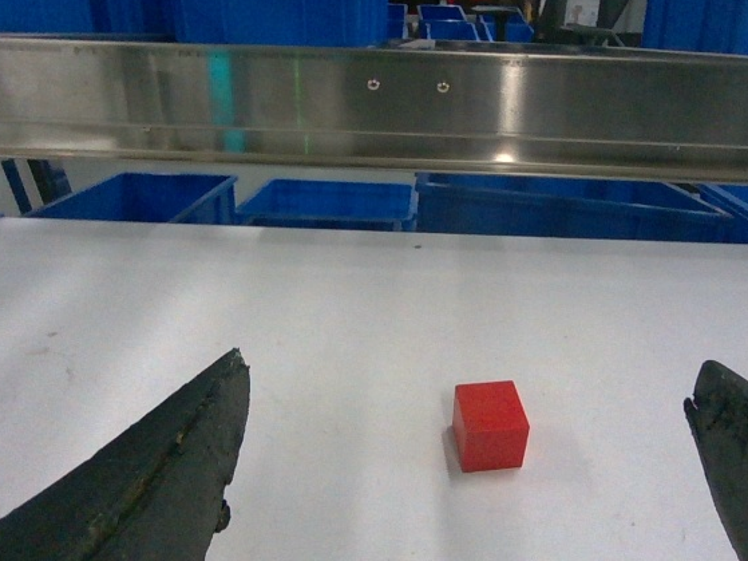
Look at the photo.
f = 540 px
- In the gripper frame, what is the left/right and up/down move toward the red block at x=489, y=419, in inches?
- Move 1.0 in to the right and 6.2 in down.
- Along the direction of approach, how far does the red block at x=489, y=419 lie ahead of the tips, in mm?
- It's 134 mm.
